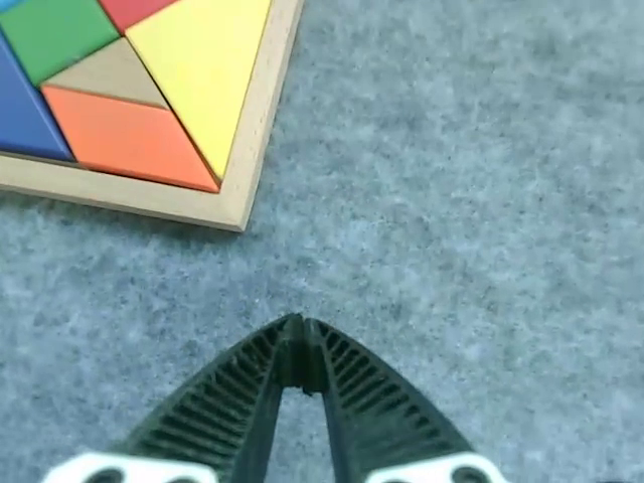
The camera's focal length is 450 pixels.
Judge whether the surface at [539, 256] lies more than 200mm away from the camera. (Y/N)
N
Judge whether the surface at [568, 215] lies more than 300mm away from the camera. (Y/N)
N
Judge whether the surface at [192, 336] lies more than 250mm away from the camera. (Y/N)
N
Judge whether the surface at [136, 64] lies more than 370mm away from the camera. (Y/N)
N
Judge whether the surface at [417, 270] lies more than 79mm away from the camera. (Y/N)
Y
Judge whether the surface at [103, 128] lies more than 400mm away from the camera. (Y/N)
N
